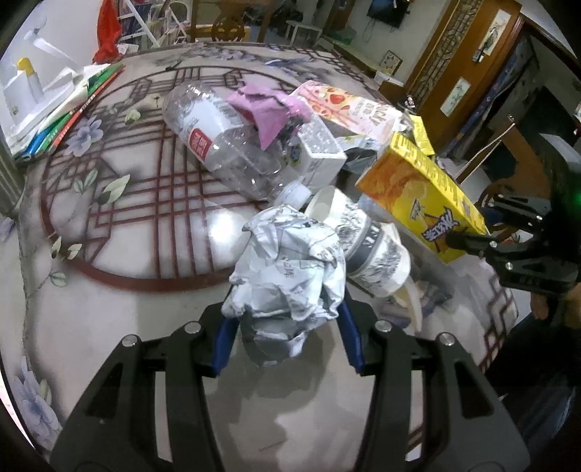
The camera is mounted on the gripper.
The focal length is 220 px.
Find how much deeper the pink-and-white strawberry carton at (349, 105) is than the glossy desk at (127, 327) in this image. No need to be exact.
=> Looks like 5 inches.
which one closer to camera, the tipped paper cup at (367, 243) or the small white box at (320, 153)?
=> The tipped paper cup, I think.
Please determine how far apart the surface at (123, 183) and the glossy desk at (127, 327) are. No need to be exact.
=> About 5 inches apart.
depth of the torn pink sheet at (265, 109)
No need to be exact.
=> I'd estimate 6 inches.
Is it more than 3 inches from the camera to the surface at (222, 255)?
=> yes
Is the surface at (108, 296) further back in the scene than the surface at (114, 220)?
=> no
